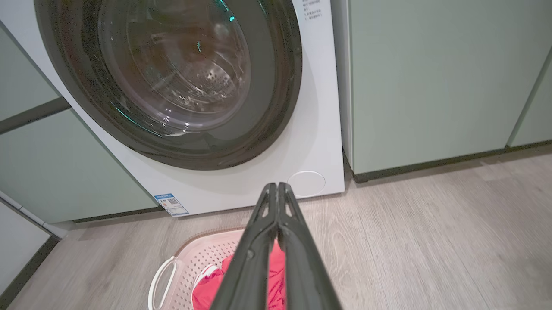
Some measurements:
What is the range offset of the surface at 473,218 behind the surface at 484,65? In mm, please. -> 87
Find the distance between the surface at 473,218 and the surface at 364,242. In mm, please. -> 284
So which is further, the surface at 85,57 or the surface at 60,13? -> surface at 85,57
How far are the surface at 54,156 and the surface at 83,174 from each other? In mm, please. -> 88
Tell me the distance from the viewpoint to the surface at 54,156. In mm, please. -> 610
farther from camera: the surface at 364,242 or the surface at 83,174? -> surface at 83,174
